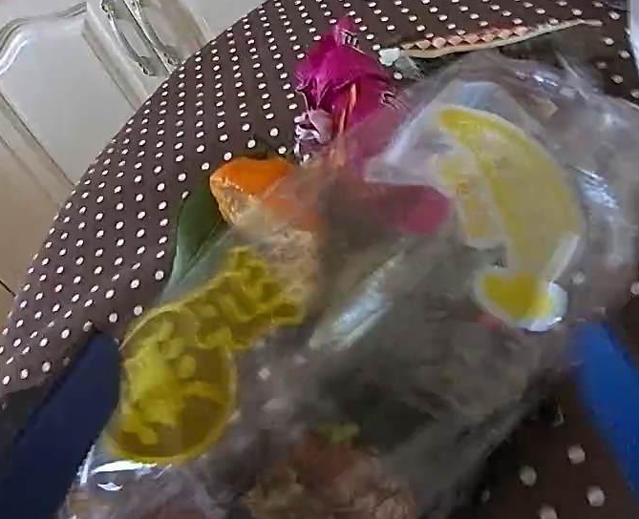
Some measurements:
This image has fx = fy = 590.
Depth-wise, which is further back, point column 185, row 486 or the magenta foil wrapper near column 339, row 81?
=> The magenta foil wrapper near column 339, row 81.
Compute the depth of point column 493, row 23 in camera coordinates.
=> 9.6 in.
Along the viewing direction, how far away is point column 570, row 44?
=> 7.5 in.
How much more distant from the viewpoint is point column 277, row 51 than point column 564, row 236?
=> 7.3 in.
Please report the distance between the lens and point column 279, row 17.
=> 13.4 in.
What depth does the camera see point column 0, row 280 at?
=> 55.1 in.
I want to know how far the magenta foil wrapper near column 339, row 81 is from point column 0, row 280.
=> 58.4 in.
